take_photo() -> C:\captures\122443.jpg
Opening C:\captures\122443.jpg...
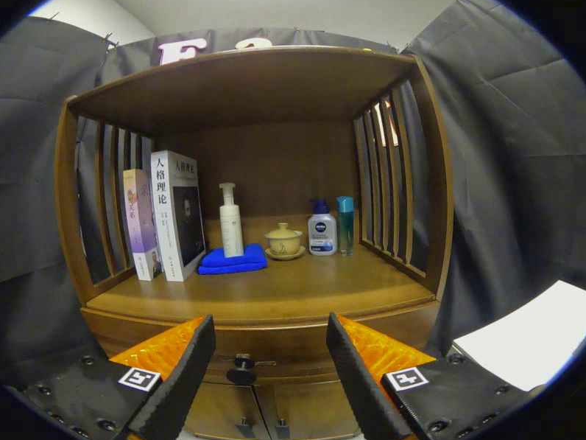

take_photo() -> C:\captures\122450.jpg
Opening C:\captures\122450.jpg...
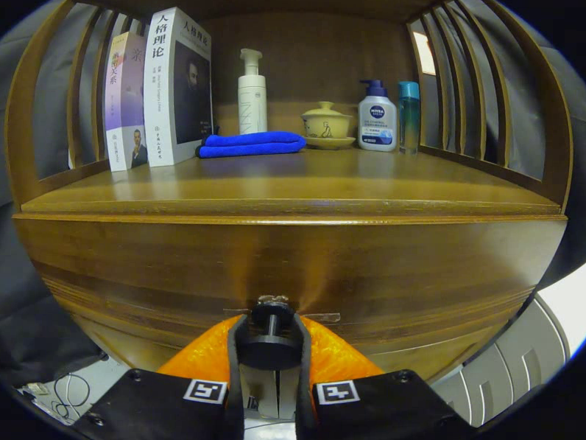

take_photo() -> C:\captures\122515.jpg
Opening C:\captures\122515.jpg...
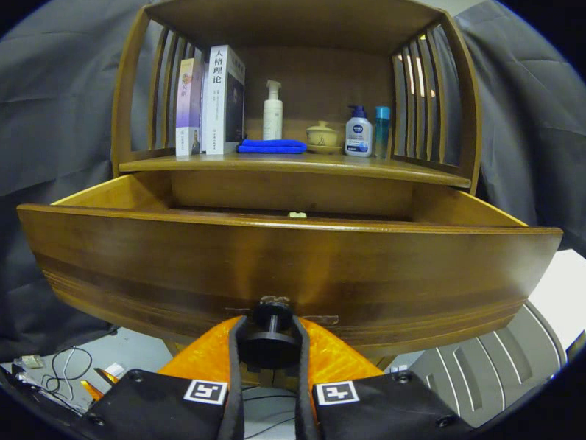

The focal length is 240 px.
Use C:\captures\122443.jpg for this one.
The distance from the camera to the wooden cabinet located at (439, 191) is 273 mm.
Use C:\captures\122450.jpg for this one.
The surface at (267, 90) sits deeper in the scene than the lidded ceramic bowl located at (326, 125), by 76 mm.
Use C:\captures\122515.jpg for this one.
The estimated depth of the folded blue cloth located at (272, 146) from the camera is 453 mm.
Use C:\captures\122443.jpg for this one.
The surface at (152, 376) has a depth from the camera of 59 mm.
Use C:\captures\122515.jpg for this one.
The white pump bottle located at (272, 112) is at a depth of 481 mm.
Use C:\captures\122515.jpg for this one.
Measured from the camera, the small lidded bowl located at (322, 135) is 481 mm away.
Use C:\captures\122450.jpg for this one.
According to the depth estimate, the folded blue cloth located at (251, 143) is 283 mm from the camera.
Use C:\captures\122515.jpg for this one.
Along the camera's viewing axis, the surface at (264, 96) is 555 mm out.
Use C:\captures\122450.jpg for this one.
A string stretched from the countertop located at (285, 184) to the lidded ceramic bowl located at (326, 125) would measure 211 mm.
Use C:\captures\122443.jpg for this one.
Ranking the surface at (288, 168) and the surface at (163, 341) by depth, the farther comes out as the surface at (288, 168).
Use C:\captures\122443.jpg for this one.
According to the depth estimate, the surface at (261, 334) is 249 mm from the camera.
